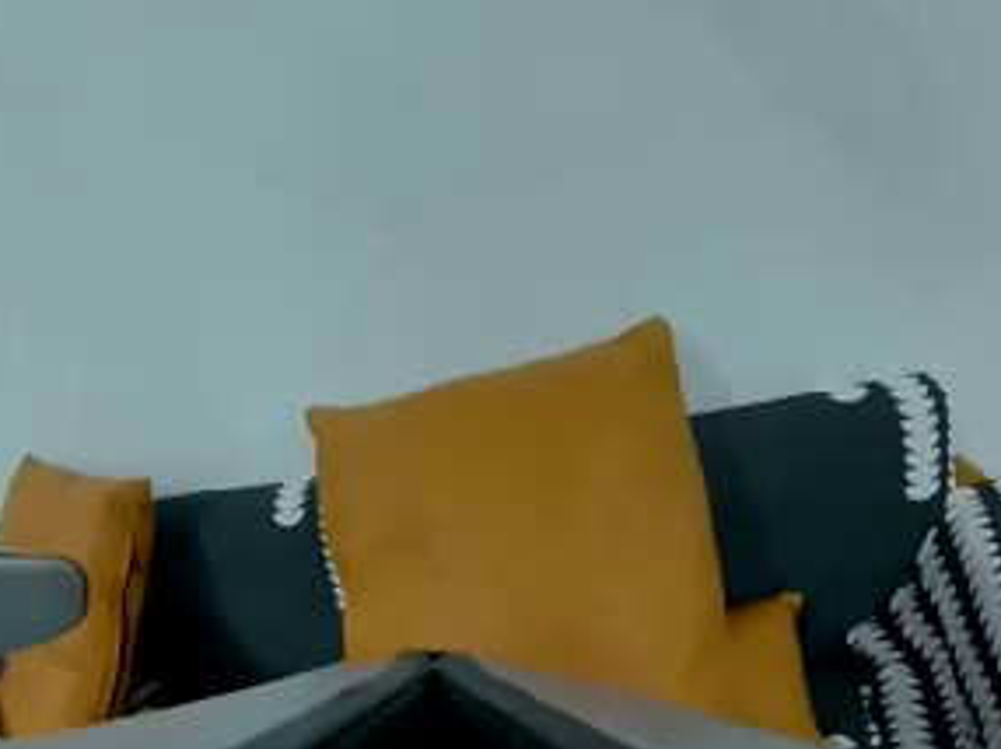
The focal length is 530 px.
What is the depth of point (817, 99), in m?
0.397
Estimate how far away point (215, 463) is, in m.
0.699
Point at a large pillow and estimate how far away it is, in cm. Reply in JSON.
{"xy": [530, 516], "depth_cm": 41.7}
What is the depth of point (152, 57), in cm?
48.7
